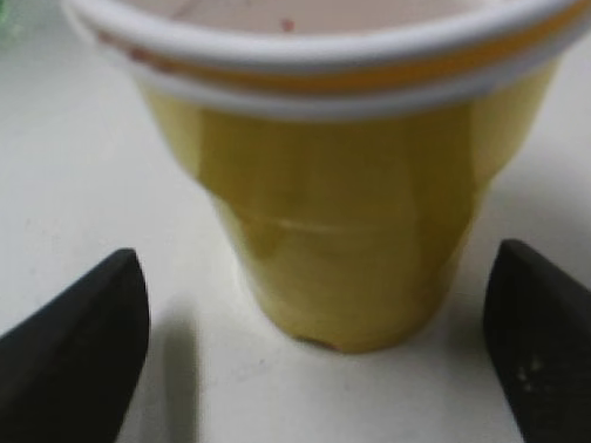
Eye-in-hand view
Roughly how far is pixel x=479, y=383 from pixel x=167, y=190 in the actual scene in m?
Answer: 0.088m.
I need to know: is pixel x=0, y=347 nearer the camera than pixel x=479, y=383 is? Answer yes or no.
Answer: Yes.
Depth reading at pixel x=382, y=20 in m?
Answer: 0.107m.
Estimate how far pixel x=382, y=20 lies from pixel x=289, y=320 in the physical scene. Use m.
Answer: 0.061m.
Looking at this photo, is pixel x=289, y=320 or pixel x=328, y=206 farther from where the picture was taken?
Answer: Pixel x=289, y=320.
